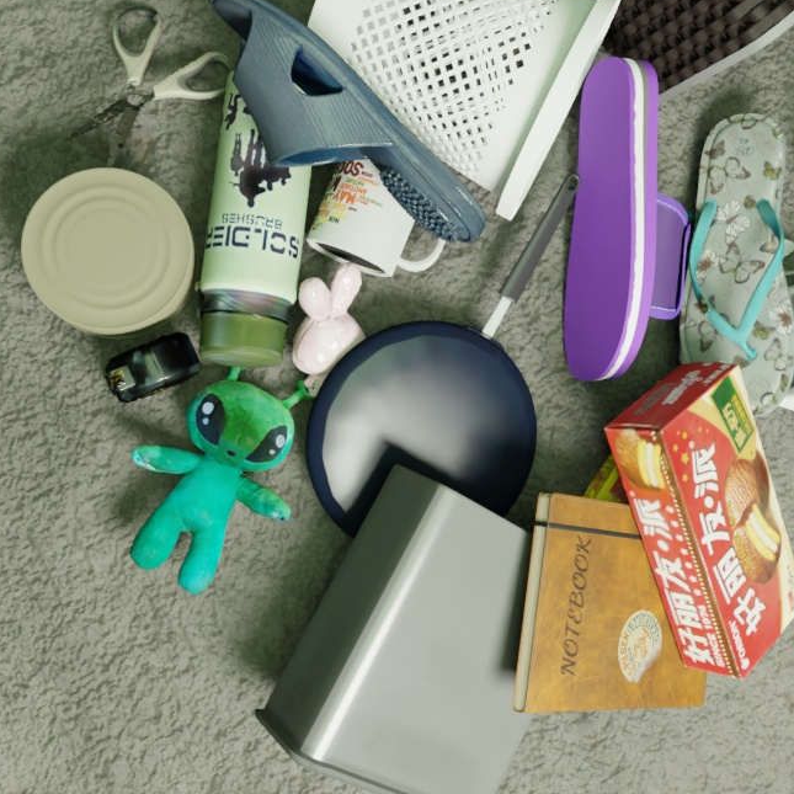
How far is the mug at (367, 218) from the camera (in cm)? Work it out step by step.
Opposite edges: (323, 198), (443, 250)
Actual span across the view ≈ 10.7 cm
Span in pixels = √((443 − 323)² + (250 − 198)²) = 131 px
Focal length ≈ 1130 px
Depth = focal length × actual span ÷ span in pixels = 1130 × 10.7 ÷ 131 = 92.3 cm
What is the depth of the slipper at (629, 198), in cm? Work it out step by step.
Opposite edges: (639, 60), (614, 377)
Actual span across the view ≈ 26.7 cm
Span in pixels = √((639 − 614)² + (377 − 60)²) = 318 px
Depth = focal length × actual span ÷ span in pixels = 1130 × 26.7 ÷ 318 = 94.9 cm
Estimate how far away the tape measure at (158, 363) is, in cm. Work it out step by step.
Opposite edges: (107, 386), (195, 350)
Actual span across the view ≈ 7.5 cm
Span in pixels = √((195 − 107)² + (386 − 350)²) = 95 px
Depth = focal length × actual span ÷ span in pixels = 1130 × 7.5 ÷ 95 = 89.2 cm
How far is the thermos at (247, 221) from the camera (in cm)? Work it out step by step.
Opposite edges: (239, 94), (204, 362)
Actual span across the view ≈ 21.5 cm
Span in pixels = √((239 − 204)² + (362 − 94)²) = 270 px
Depth = focal length × actual span ÷ span in pixels = 1130 × 21.5 ÷ 270 = 90.0 cm
